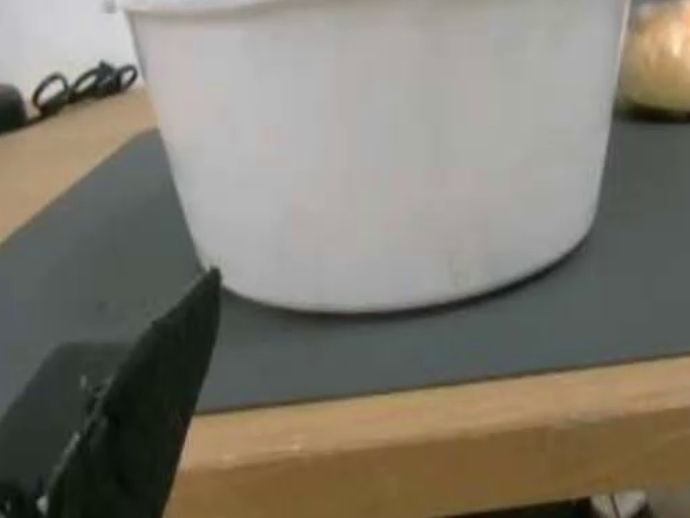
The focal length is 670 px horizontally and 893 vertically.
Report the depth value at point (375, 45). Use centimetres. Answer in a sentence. Point (375, 45) sits 20.9 centimetres from the camera.
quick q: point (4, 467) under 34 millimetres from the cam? Nope.
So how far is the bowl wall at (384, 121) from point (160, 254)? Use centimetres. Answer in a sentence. The actual distance between the bowl wall at (384, 121) and point (160, 254) is close to 16.1 centimetres.
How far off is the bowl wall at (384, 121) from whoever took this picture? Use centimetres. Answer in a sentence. From the viewpoint of this photo, the bowl wall at (384, 121) is 21.8 centimetres away.
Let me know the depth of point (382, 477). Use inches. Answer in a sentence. Along the camera's viewing axis, point (382, 477) is 8.0 inches out.
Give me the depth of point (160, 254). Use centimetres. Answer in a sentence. Looking through the camera, point (160, 254) is about 33.8 centimetres away.
